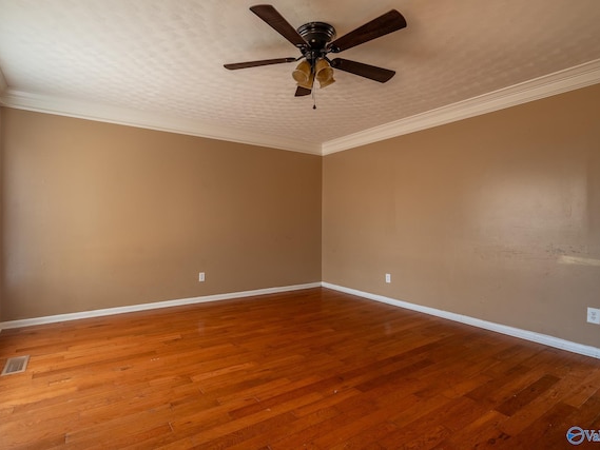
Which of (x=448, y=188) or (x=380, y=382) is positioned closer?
(x=380, y=382)

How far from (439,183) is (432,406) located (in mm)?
2546

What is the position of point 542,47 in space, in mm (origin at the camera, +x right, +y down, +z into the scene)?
(1770, -1294, 2394)

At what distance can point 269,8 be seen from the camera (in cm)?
162

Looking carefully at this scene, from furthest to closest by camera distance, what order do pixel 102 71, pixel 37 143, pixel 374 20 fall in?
pixel 37 143
pixel 102 71
pixel 374 20

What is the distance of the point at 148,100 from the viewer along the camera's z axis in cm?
342

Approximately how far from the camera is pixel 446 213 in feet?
12.2

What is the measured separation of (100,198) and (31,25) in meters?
1.88

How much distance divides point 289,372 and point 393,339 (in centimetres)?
116

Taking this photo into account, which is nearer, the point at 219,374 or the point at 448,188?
the point at 219,374

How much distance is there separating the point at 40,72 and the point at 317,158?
366 centimetres

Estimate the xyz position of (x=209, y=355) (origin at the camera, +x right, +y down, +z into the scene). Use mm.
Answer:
(-735, 1059, 2604)

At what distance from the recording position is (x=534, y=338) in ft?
9.87

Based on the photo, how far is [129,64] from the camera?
264cm

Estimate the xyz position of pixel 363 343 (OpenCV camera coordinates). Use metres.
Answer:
(0.57, 1.06, 2.91)

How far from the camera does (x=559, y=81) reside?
2835mm

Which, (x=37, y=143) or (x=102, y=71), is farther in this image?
(x=37, y=143)

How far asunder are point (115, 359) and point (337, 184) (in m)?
3.75

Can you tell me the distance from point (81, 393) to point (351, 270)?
3627 millimetres

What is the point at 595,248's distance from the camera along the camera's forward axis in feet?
8.78

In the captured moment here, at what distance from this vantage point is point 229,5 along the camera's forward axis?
6.31ft

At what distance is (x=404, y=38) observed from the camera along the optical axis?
2266 mm

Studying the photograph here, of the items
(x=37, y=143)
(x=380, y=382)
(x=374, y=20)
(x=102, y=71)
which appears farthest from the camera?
(x=37, y=143)
